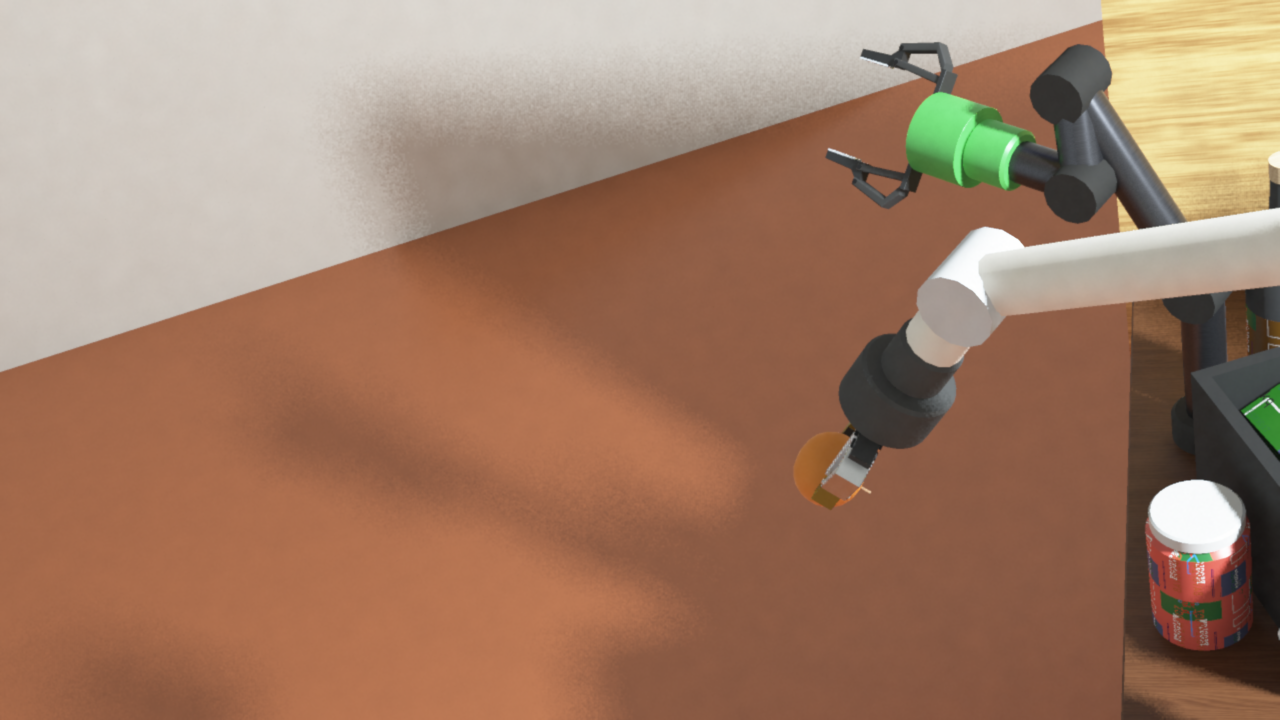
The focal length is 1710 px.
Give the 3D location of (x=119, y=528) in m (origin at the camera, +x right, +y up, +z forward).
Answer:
(-1.005, -0.325, 3.296)

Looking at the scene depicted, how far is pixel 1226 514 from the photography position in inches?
55.60

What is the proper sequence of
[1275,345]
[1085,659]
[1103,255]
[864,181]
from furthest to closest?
[1085,659], [864,181], [1275,345], [1103,255]

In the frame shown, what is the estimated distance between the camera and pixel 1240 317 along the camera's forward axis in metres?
1.818

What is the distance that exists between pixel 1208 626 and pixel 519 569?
1.640 meters

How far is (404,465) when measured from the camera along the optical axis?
10.645 ft

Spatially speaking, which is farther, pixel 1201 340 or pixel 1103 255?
pixel 1201 340

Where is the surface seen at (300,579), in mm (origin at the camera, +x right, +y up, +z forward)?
(-606, -392, 3045)

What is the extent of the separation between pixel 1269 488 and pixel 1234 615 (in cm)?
12.3

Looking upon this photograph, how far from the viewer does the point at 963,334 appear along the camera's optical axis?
1.283 metres

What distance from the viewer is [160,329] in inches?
152.44

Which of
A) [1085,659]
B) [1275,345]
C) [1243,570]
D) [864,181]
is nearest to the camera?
[1243,570]

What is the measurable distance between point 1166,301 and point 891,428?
0.371 meters

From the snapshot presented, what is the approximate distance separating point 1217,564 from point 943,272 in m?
0.369

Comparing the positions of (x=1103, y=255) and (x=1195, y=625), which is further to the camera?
(x=1195, y=625)

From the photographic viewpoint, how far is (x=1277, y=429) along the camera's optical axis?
146.9cm

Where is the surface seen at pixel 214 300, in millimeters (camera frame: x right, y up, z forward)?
(-974, 136, 3906)

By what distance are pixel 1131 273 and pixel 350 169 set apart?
285.5 cm

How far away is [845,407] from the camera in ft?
4.559

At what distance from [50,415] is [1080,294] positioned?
2961 millimetres

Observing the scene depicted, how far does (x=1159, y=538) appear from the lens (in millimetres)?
1421

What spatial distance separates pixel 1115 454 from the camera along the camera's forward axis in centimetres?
281.3
